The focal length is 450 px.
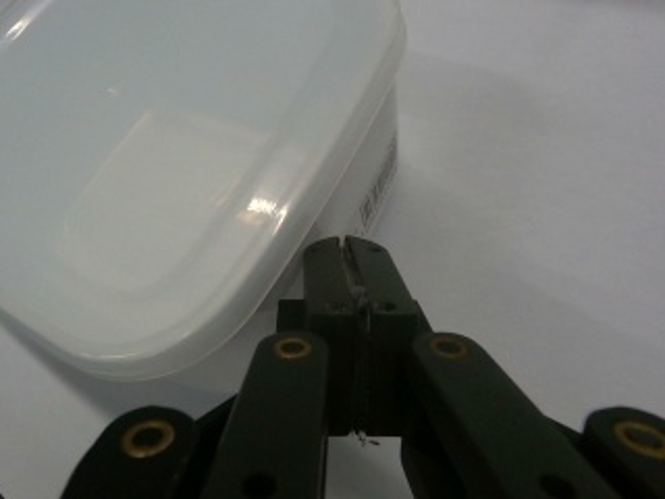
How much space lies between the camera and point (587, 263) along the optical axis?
0.134 metres

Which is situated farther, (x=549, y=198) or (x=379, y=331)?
(x=549, y=198)

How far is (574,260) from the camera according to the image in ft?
0.443

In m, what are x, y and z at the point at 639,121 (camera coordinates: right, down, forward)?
(0.097, -0.041, 0.150)

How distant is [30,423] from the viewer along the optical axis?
14.7 centimetres

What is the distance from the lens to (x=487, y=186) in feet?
0.493

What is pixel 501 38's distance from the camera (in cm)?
17.5

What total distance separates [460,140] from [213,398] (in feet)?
0.385

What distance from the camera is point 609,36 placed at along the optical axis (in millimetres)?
165

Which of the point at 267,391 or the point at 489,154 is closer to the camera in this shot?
the point at 267,391

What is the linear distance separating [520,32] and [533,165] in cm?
6.0

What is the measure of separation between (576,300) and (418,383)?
0.081 m

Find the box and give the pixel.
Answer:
[146, 177]

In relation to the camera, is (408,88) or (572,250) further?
(408,88)

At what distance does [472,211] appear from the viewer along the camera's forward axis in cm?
14.8

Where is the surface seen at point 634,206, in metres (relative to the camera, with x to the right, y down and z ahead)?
(0.089, -0.013, 0.138)

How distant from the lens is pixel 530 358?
0.414ft
